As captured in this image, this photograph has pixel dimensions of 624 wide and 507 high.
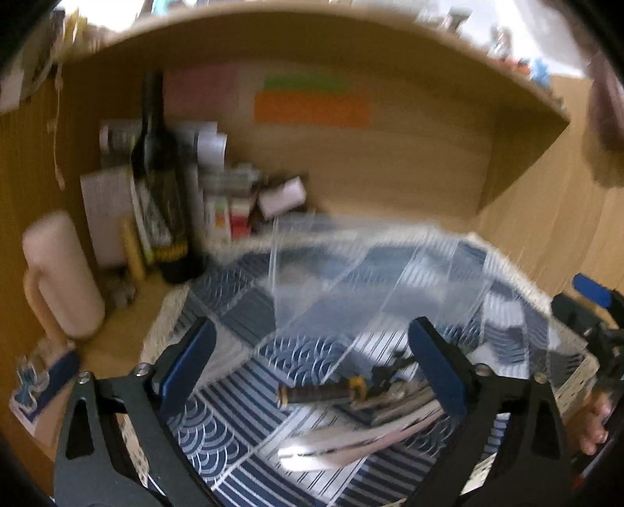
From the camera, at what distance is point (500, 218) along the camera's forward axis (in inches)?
15.89

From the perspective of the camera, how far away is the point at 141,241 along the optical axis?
0.292 metres

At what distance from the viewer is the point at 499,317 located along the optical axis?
271 mm

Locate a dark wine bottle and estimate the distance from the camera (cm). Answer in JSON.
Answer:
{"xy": [160, 187], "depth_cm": 22.9}

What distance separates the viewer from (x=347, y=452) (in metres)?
0.139

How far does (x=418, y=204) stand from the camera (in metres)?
0.476

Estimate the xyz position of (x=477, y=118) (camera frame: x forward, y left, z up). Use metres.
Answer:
(0.369, -0.361, 0.291)

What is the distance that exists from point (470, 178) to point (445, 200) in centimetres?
8.5

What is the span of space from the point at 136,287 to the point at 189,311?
123mm

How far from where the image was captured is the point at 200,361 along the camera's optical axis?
0.088 m

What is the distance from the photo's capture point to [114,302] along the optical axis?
0.251 metres

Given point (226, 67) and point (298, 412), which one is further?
point (226, 67)

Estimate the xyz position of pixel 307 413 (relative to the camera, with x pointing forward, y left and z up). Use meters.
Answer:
(0.171, 0.004, -0.139)

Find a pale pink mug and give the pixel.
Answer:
(59,277)

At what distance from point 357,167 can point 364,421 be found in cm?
40.6

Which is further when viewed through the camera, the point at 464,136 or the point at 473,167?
the point at 473,167

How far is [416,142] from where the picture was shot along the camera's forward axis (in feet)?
1.330

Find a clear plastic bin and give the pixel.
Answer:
[363,281]

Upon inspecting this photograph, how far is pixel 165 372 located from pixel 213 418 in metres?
0.132

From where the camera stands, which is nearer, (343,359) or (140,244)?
(343,359)

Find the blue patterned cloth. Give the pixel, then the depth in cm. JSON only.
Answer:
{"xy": [218, 429], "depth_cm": 14.3}
